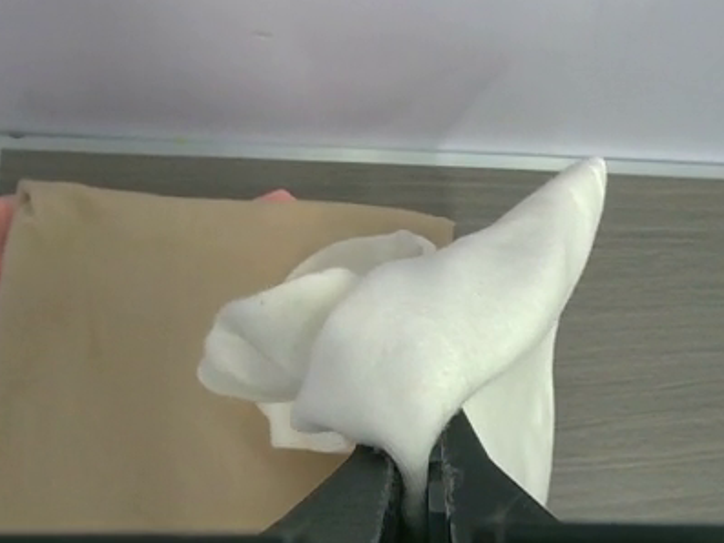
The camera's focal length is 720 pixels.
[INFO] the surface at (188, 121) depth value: 0.47 m
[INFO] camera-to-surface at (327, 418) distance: 0.13 m
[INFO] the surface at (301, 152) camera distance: 0.50 m
